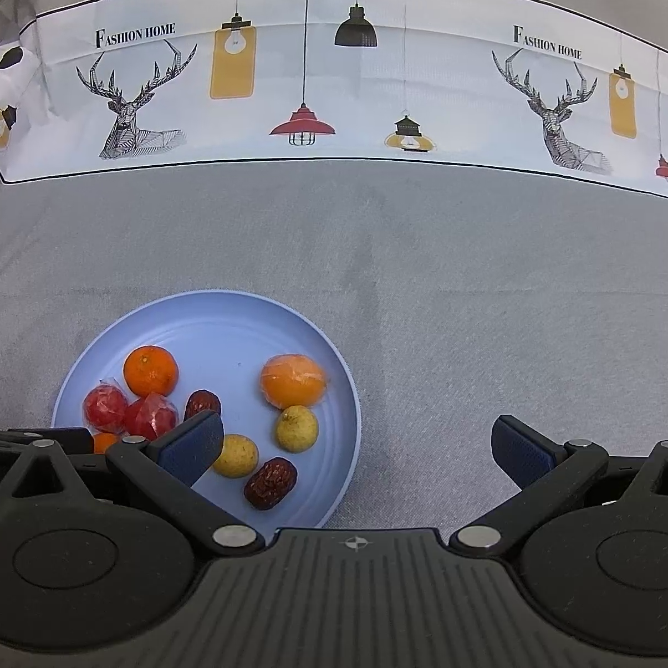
Question: With the gripper camera view in mind, would the yellow fruit @ (x=298, y=423) be narrower than 2 inches?
A) No
B) Yes
Answer: B

Question: Direction in the image for moving the light blue plate @ (x=221, y=336) to the dark brown fruit @ (x=273, y=481)? Select up or down.
A) up
B) down
Answer: B

Question: left or right: which way should the light blue plate @ (x=221, y=336) move to be centred horizontally in the shot?
A) right
B) left
Answer: A

Question: Which 3D move takes the dark brown fruit @ (x=273, y=481) to the yellow fruit @ (x=298, y=423), stated as camera left/right, up/down and forward/back distances?
A) right by 0.5 inches / down by 1.1 inches / forward by 0.7 inches
B) right by 0.5 inches / up by 1.1 inches / forward by 0.7 inches
Answer: B

